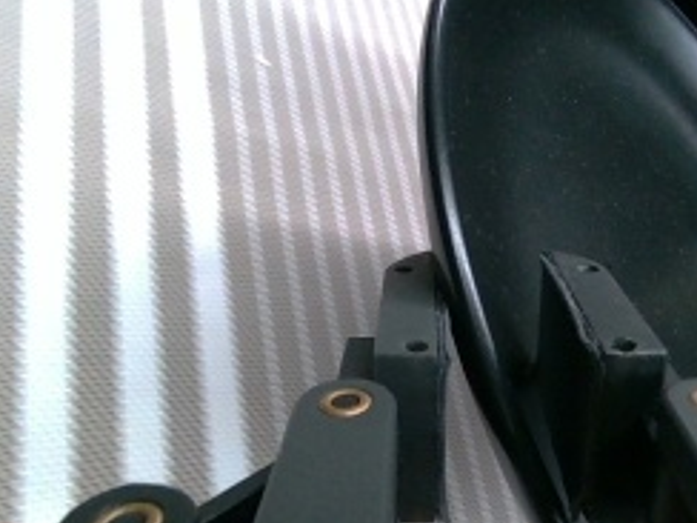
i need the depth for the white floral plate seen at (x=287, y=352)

I don't see any white floral plate in this image.

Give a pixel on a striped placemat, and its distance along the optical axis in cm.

(x=44, y=212), 18.8cm

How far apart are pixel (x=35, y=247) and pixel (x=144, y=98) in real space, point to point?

Approximately 6.8cm

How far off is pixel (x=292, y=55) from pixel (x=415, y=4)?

Approximately 11.6cm

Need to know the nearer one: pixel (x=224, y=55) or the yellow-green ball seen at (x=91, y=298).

I can't spot any yellow-green ball.

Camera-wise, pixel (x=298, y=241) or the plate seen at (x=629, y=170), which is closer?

The plate seen at (x=629, y=170)

